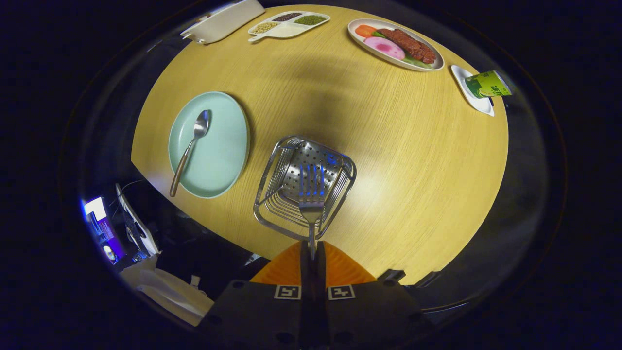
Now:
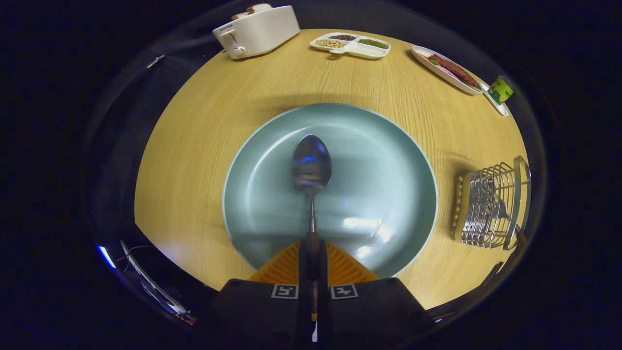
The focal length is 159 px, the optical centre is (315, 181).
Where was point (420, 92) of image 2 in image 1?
[305, 67]
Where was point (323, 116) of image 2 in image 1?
[210, 101]
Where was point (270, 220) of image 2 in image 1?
[186, 155]
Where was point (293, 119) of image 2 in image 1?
[198, 104]
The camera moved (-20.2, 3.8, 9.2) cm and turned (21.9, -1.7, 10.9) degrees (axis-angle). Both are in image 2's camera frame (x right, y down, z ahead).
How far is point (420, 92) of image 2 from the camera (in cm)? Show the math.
Same point in image 1: (305, 67)
Lens distortion: too large to triangulate
Depth ≈ 16.6 cm
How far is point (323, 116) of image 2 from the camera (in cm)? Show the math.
Same point in image 1: (210, 101)
Lens distortion: too large to triangulate
Depth ≈ 15.1 cm
